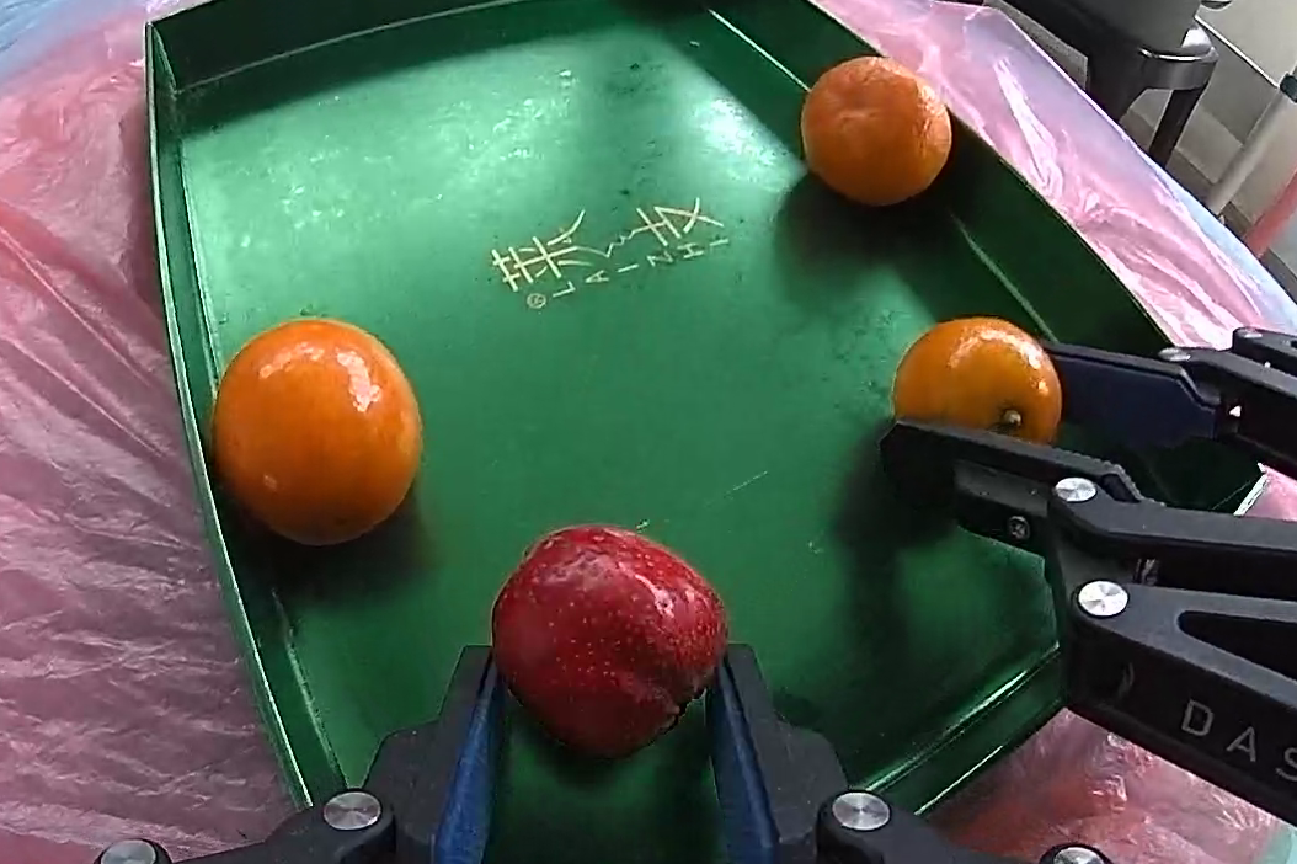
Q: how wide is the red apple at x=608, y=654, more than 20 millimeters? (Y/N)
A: Y
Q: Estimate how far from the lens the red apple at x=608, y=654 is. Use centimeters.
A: 10.4
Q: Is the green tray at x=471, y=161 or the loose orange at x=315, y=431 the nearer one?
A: loose orange
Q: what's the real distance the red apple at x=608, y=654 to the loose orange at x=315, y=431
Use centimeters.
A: 6.1
